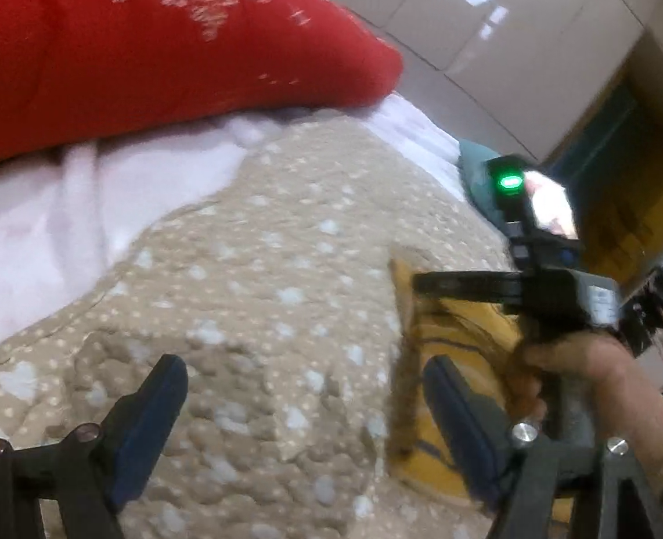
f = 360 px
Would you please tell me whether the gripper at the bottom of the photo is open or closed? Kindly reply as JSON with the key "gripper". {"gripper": "open"}
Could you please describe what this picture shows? A gripper's two dark jaws reach over a beige quilted cover with pale spots, with a red cushion-like item and a pale blanket behind it, and a hand holding another black device beside a yellow striped cloth on the right.
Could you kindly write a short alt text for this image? Gripper jaws over a spotted beige quilt, with a hand holding a black device nearby.
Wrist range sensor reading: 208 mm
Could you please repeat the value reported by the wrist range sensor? 208 mm
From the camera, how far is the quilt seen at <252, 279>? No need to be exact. 21 cm
